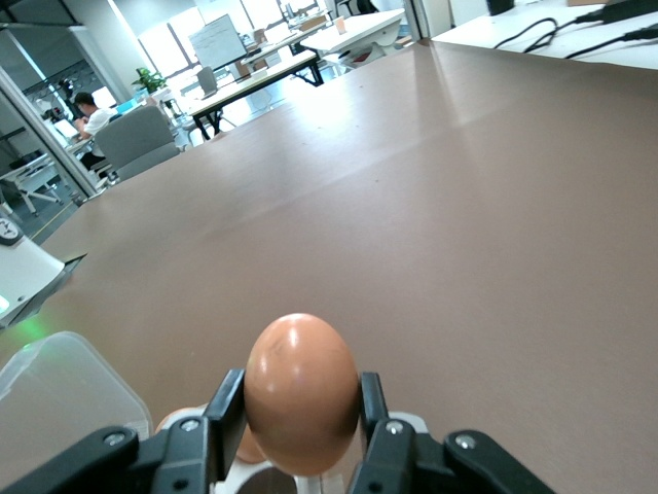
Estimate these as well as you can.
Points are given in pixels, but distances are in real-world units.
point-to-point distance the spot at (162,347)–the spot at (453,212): 32.9 cm.
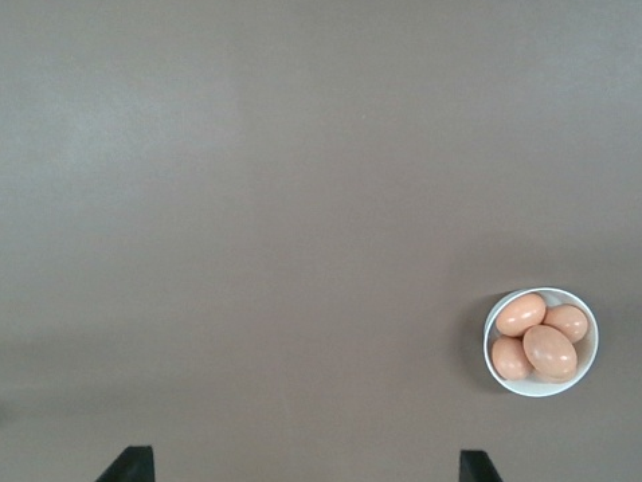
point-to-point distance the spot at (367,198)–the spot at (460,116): 12.7 cm.
